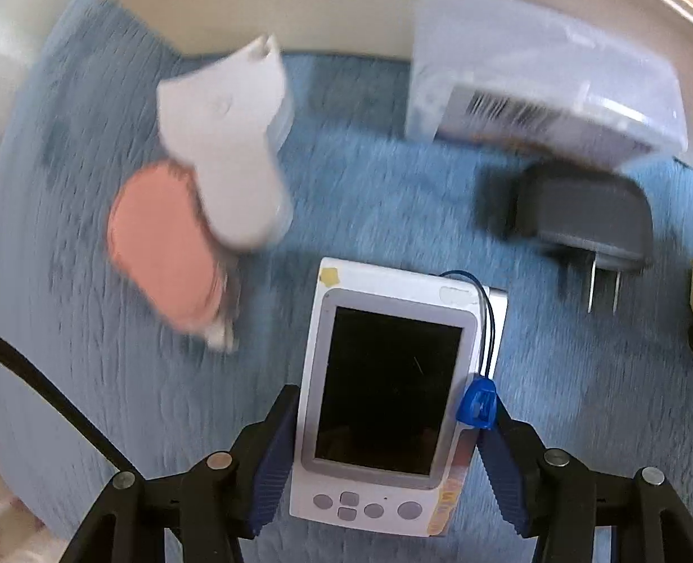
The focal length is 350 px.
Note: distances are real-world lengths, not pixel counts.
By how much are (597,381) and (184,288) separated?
0.538 feet

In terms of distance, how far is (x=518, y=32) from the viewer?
0.064 m

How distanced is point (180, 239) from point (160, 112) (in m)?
0.056

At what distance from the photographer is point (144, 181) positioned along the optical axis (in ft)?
0.380

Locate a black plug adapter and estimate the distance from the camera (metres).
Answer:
(586,220), 0.093 metres

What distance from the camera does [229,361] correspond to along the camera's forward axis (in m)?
0.125

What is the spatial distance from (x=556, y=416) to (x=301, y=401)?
100 mm

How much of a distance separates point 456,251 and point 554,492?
8.5 cm

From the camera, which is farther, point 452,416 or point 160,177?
point 160,177

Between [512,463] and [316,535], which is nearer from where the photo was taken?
[512,463]

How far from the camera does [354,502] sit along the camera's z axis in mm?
91

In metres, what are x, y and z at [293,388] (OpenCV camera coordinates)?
(-0.017, 0.034, 0.105)

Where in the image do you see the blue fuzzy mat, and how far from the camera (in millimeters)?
(384,197), 121 millimeters

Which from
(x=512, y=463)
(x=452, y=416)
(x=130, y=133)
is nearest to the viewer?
(x=512, y=463)

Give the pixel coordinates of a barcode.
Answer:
(502, 108)

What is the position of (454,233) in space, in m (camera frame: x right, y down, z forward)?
(0.038, -0.018, 0.119)

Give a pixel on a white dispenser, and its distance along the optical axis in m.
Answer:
(238, 152), 0.110 m

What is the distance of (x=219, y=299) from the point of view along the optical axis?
0.366ft

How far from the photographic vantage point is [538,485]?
0.193 feet

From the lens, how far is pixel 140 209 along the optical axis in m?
0.115

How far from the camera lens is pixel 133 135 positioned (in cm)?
13.5
